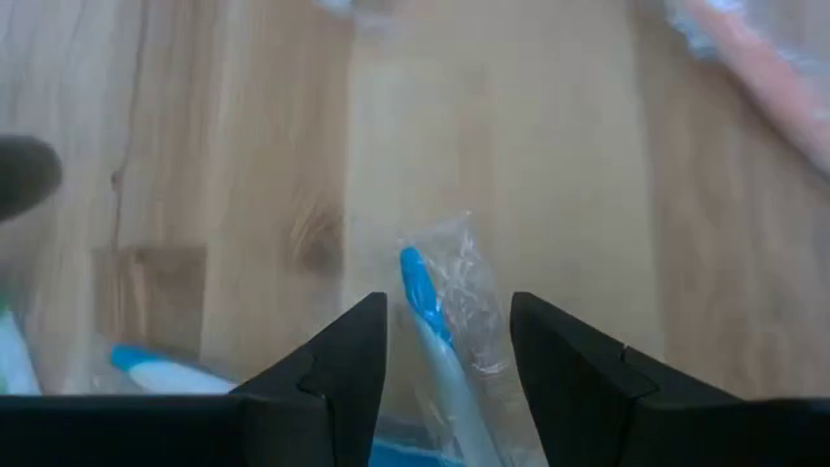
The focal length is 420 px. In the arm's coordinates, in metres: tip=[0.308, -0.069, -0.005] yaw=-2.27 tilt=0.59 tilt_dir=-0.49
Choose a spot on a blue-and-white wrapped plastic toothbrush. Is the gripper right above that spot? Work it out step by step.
Blue-and-white wrapped plastic toothbrush: pixel (432, 323)
Going straight down, the gripper lands at: (458, 312)
Gap right in the image ≈ -0.007 m
Gap up in the image ≈ -0.003 m
Image right, in the arm's axes = (cos(yaw), sin(yaw)) = (cos(-2.27), sin(-2.27)) = (-0.644, -0.765)
Image up, in the arm's axes = (-sin(yaw), cos(yaw)) = (0.765, -0.644)
Move = gap right × image right + gap up × image up = -0.007 × (-0.644, -0.765) + (-0.003) × (0.765, -0.644) = (0.002, 0.007) m
New position = tip + move = (0.308, -0.069) + (0.002, 0.007) = (0.310, -0.062) m
Length of the move = √(0.002² + 0.007²) = 0.007 m
Lined up (within 0.02 m)? 0.007 < 0.02, so yes
